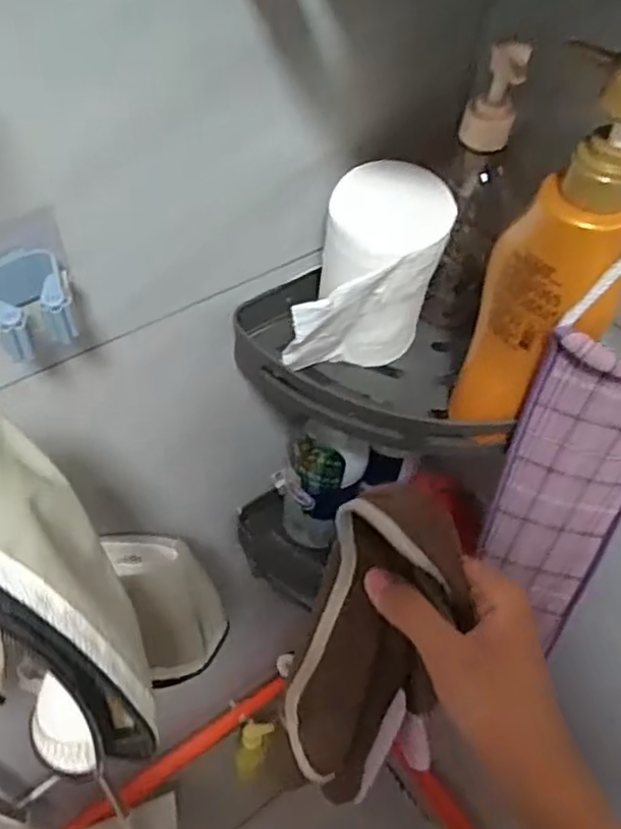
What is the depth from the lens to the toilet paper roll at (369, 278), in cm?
46.6
